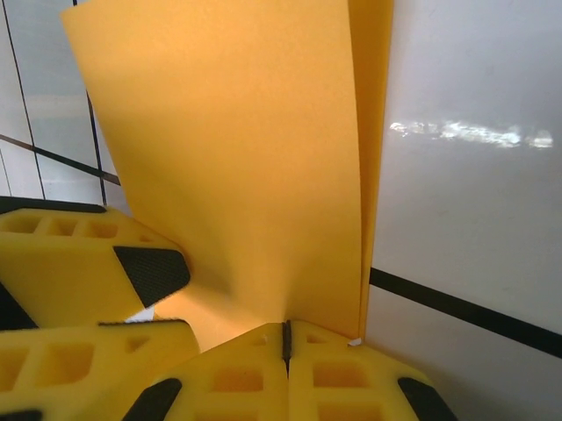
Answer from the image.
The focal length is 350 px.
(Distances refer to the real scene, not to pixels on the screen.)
<question>How far does the spot at (18, 68) sit from the spot at (42, 56)? Tell me briefly.</question>
<answer>About 4.5 centimeters.</answer>
<question>How far does the spot at (330, 153) sit from the spot at (234, 53)? Tell me briefly.</question>
<answer>About 2.9 centimeters.</answer>
<question>How far does the spot at (498, 73) sit from the spot at (144, 224)? Tell me briefly.</question>
<answer>About 11.7 centimeters.</answer>
